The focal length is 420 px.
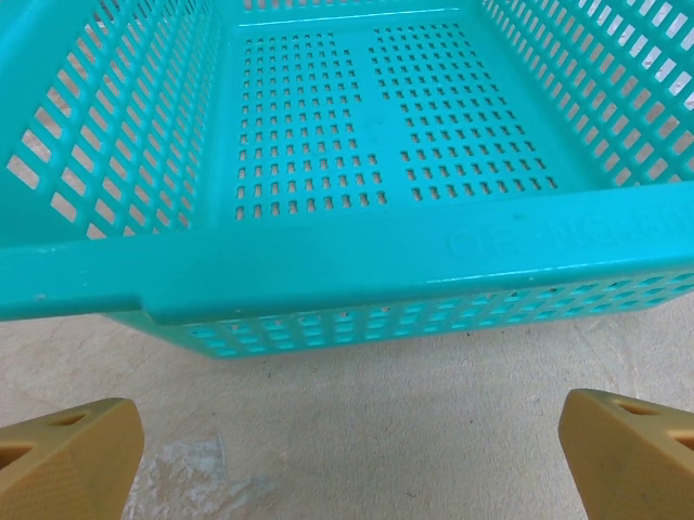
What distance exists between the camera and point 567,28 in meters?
0.233

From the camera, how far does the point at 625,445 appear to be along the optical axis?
7.3 centimetres

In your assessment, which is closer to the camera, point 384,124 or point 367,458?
point 367,458

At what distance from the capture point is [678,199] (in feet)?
0.230

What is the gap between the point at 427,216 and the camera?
0.223 feet

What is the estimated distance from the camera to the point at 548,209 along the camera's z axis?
0.226 ft

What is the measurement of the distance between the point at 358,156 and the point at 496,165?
7.4 cm

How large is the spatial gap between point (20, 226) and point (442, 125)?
21.3 centimetres

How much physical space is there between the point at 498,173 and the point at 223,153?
0.150 meters

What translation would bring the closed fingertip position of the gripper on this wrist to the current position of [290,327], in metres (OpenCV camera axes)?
(-0.017, -0.013, 0.033)

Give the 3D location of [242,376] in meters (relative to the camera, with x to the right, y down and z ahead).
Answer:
(-0.039, 0.046, 0.164)

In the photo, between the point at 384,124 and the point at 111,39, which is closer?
the point at 111,39

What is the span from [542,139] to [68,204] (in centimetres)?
22.9

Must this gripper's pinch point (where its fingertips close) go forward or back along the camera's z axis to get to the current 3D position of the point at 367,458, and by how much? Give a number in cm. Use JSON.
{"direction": "forward", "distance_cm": 5.1}

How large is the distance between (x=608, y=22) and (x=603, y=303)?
0.491 feet

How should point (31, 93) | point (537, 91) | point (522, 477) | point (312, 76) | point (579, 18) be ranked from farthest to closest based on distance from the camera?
point (312, 76)
point (537, 91)
point (579, 18)
point (522, 477)
point (31, 93)

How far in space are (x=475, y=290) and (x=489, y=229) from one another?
0.010m

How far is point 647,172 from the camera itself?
183 millimetres

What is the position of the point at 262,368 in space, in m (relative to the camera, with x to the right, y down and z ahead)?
(-0.031, 0.044, 0.165)

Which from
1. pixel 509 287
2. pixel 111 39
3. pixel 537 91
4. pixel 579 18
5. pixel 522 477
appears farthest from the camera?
pixel 537 91

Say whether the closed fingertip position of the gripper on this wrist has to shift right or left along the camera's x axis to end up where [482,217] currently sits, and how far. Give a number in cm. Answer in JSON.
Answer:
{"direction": "right", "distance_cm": 2.2}

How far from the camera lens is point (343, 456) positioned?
0.476 ft

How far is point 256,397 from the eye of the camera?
15.9 centimetres

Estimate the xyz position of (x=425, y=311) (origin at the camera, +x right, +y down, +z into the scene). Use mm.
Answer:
(25, 17, 130)

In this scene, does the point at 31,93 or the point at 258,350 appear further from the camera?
the point at 258,350

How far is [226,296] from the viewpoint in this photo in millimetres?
63

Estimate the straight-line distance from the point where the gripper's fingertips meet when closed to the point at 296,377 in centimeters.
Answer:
7.3
